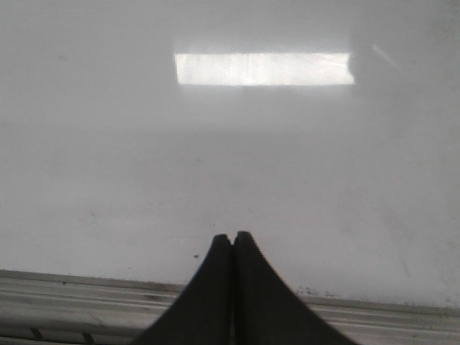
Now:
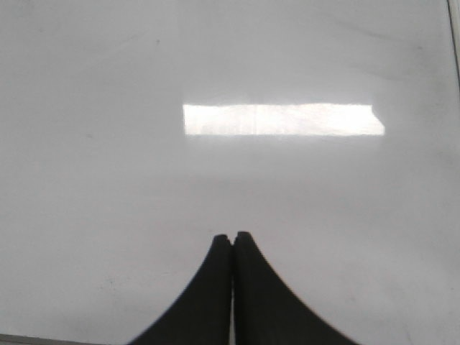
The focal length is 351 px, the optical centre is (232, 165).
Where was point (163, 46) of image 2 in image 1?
out of view
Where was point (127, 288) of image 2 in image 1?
[111, 223]
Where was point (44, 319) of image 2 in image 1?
[24, 255]
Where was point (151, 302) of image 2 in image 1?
[137, 237]
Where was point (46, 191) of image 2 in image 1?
[17, 120]
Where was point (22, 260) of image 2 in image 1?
out of view
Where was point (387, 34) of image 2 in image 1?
out of view
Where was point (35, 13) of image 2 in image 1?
out of view
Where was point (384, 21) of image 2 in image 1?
out of view
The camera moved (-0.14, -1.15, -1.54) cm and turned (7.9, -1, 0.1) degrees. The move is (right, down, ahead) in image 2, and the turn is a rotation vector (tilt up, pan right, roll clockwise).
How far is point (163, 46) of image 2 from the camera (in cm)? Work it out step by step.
In image 1: out of view, so can't triangulate
Depth by eye ≈ 20.8 cm
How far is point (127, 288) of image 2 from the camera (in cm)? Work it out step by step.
In image 1: (111, 223)
Lens distortion: small
With the camera's turn undone = (111, 223) rotated by (-7.9, 1, -0.1) degrees = (114, 274)
Shift in y = 274 − 288 = -14 px
Pixels from centre = 274 − 165 = 109 px
Depth = (focal length × move down − pixels from centre × move ahead) / shift = (351 × (-1.15) − 109 × (-1.54)) / (-14) = (-403.65 − (-167.86)) / (-14) = -235.79 / (-14) = 16.8 cm
